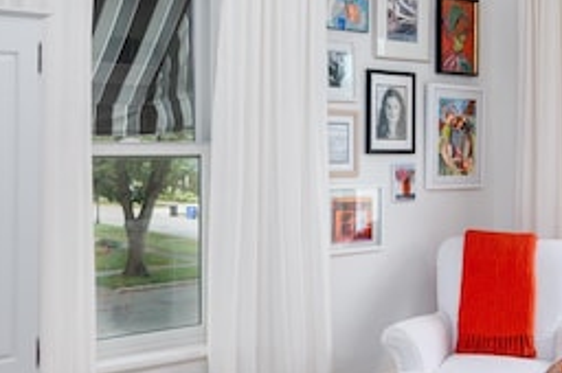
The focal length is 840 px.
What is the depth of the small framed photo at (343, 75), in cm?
387.7
